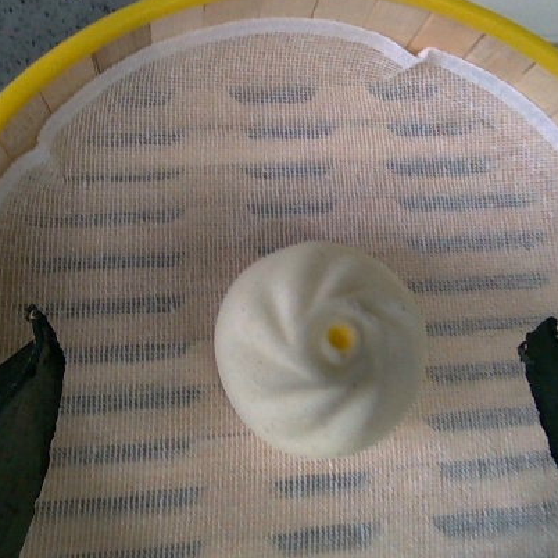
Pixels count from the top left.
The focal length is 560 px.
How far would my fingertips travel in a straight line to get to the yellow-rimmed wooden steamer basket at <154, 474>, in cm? About 7.3 cm.
